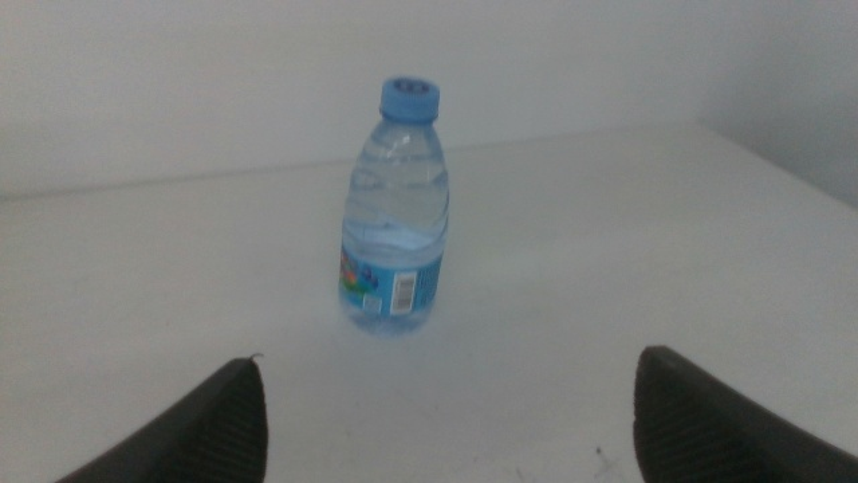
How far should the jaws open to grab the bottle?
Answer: A gripper closing on the bottle needs an opening of about 6.0 cm.
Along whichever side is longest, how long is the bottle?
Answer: Measured along its longest side, the bottle is about 15.4 cm.
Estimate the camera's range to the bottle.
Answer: The range from the camera to the bottle is 33.3 cm.
